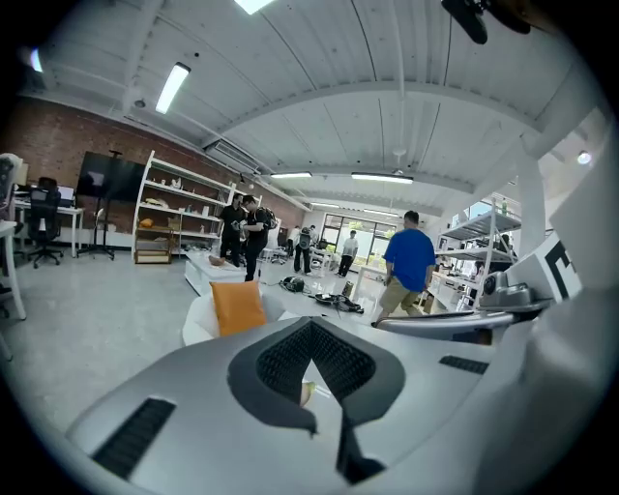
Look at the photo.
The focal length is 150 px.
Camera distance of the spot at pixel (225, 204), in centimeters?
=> Approximately 313.1 centimeters.
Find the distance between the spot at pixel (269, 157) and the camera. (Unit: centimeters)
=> Approximately 324.3 centimeters.
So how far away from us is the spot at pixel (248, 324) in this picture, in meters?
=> Approximately 0.879 meters.
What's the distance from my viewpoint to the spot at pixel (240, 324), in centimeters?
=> Approximately 84.2 centimeters.
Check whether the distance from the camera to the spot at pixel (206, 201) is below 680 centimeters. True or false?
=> True.
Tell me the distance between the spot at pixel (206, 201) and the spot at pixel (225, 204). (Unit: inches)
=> Approximately 23.8 inches.
